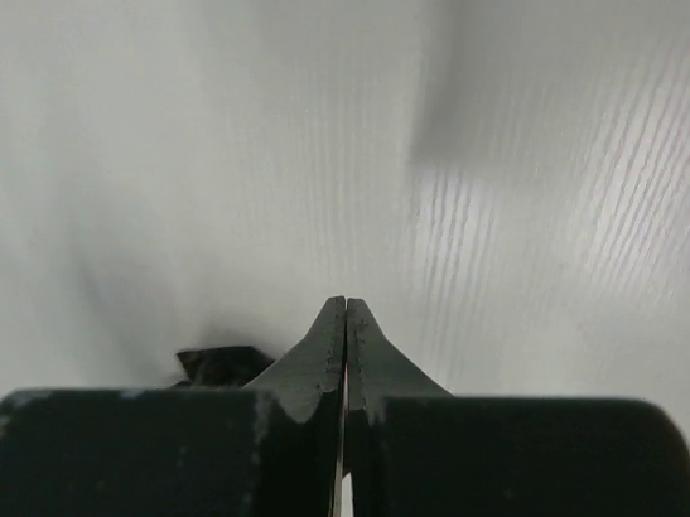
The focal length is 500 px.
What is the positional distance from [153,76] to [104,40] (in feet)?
0.085

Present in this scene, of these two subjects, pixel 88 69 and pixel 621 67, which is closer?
pixel 621 67

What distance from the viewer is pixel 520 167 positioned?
185 millimetres

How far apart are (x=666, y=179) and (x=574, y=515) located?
0.573ft

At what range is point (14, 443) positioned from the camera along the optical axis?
36 millimetres

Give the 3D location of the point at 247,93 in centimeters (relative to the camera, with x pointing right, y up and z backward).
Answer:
(-4.0, 6.8, -20.4)

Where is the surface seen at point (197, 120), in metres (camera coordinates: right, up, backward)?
(-0.065, 0.061, -0.216)

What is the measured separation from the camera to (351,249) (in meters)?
0.224

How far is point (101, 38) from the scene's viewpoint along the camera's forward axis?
21.2 centimetres

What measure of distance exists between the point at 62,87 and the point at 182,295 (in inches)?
4.59

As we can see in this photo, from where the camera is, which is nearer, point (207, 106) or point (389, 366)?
point (389, 366)

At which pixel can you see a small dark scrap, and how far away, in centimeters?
[221,362], 28.0 centimeters

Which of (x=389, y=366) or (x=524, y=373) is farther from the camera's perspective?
(x=524, y=373)

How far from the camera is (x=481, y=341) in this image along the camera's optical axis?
22.6cm

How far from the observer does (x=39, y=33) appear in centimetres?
22.0

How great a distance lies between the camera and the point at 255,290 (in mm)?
252

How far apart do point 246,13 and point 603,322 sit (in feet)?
0.622

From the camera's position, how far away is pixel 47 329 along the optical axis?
32.2cm
